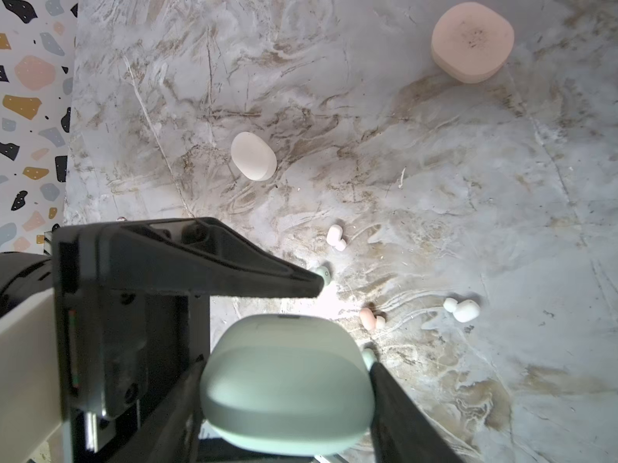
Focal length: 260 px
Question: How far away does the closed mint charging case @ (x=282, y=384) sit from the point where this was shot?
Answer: 8.2cm

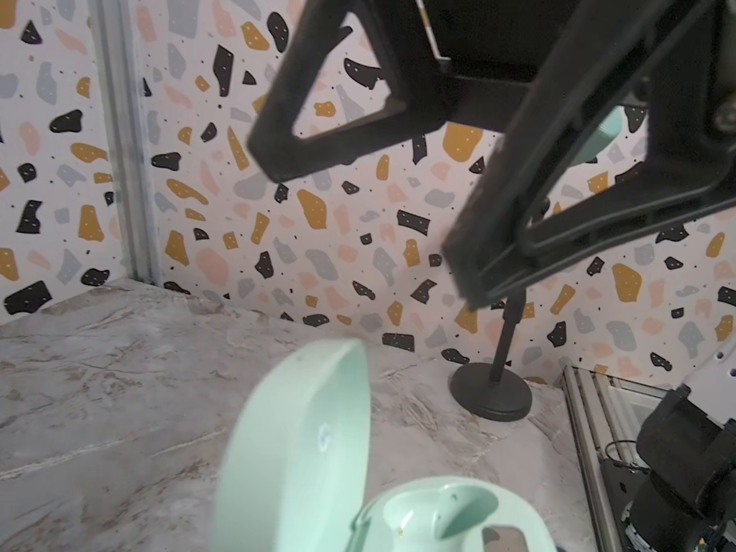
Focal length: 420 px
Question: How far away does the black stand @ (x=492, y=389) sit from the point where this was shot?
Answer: 54.1cm

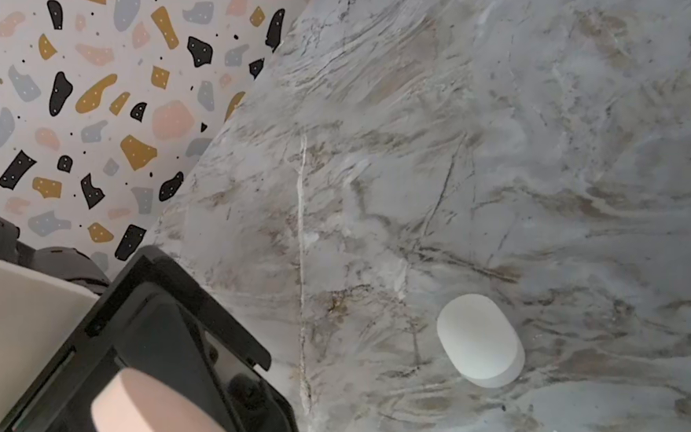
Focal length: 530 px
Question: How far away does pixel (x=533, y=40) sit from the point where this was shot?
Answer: 52.2cm

